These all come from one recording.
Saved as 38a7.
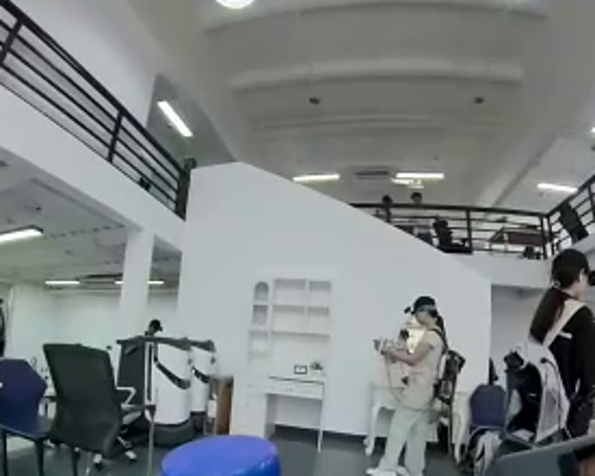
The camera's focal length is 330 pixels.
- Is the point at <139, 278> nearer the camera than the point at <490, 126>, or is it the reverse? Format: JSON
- {"answer": "point at <139, 278>"}
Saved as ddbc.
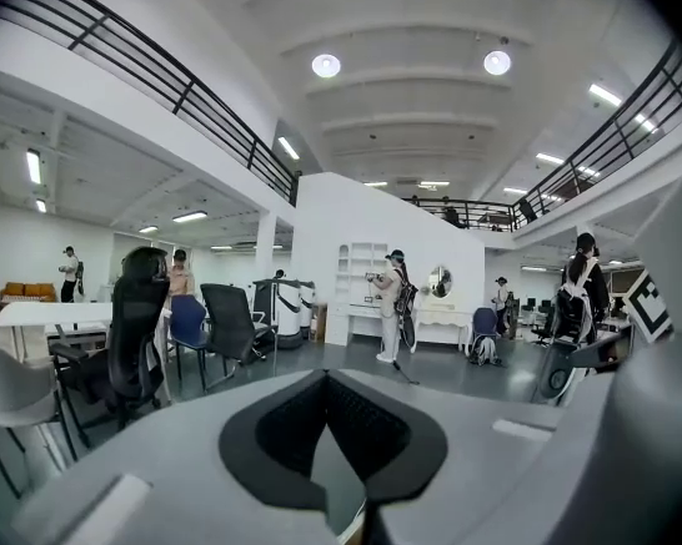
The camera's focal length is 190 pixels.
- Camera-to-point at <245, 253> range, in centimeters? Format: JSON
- {"answer_cm": 671}
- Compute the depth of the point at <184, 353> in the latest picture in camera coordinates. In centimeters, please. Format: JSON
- {"answer_cm": 187}
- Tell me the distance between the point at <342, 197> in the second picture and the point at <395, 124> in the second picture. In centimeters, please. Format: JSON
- {"answer_cm": 369}
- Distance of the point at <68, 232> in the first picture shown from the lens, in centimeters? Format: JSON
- {"answer_cm": 434}
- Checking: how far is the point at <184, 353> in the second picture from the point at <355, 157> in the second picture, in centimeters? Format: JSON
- {"answer_cm": 793}
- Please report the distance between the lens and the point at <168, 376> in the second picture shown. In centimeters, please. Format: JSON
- {"answer_cm": 129}
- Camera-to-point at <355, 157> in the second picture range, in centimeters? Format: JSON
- {"answer_cm": 682}
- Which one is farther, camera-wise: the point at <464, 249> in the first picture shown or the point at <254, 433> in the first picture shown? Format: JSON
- {"answer": "point at <464, 249> in the first picture shown"}
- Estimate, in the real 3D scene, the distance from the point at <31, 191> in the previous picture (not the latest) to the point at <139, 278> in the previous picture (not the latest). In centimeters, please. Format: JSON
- {"answer_cm": 163}
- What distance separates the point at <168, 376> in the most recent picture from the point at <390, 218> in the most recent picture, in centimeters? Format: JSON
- {"answer_cm": 421}
